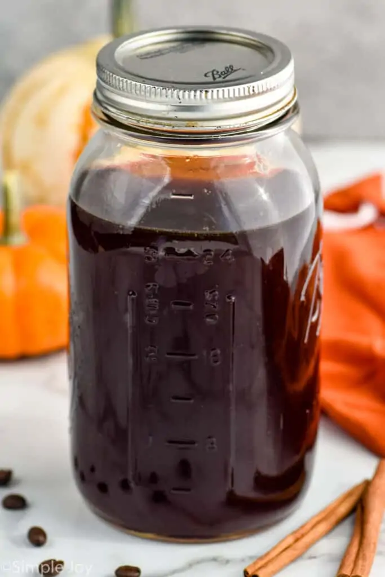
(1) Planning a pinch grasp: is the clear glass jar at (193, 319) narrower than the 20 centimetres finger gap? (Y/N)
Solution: Y
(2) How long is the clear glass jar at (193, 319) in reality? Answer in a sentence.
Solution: It's 18.8 centimetres long.
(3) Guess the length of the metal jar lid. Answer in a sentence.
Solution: It's 7.0 centimetres long.
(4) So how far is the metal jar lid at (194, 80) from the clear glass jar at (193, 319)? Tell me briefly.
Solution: About 8.7 centimetres apart.
